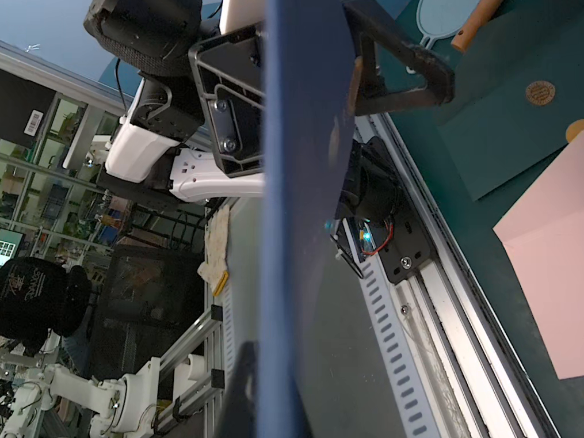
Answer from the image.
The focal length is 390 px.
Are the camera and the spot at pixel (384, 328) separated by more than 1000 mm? no
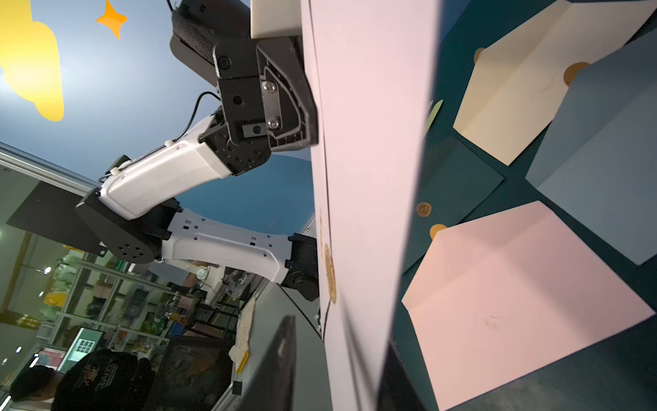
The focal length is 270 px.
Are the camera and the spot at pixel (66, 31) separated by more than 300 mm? yes
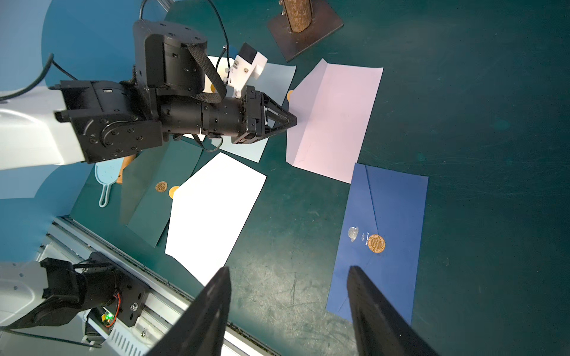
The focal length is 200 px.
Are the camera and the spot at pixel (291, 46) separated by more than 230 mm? yes
